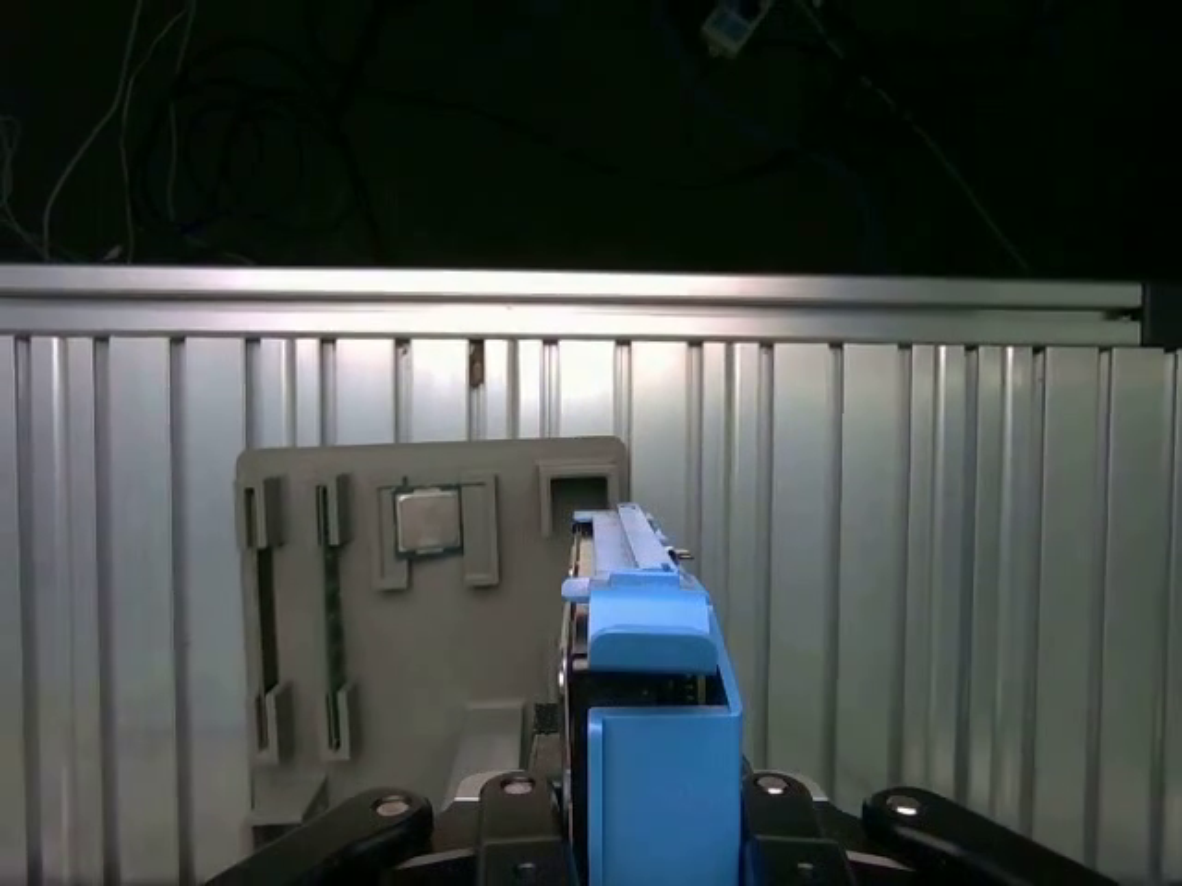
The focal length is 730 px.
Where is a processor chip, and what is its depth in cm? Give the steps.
Position in the image: (429, 521)
Edge pixels: (428, 488), (428, 554)
Apparent span = 554 - 488 = 66 px
True span ≈ 3.5 cm
Distance = focal length × true span / apparent span = 730 × 3.5 / 66 = 38.7 cm
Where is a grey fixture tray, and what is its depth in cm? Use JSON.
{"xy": [372, 739], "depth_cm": 39.2}
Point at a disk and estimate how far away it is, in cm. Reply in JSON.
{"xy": [638, 711], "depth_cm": 10.4}
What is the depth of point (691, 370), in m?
0.41
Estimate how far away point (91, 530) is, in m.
0.39
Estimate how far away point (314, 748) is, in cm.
38.8
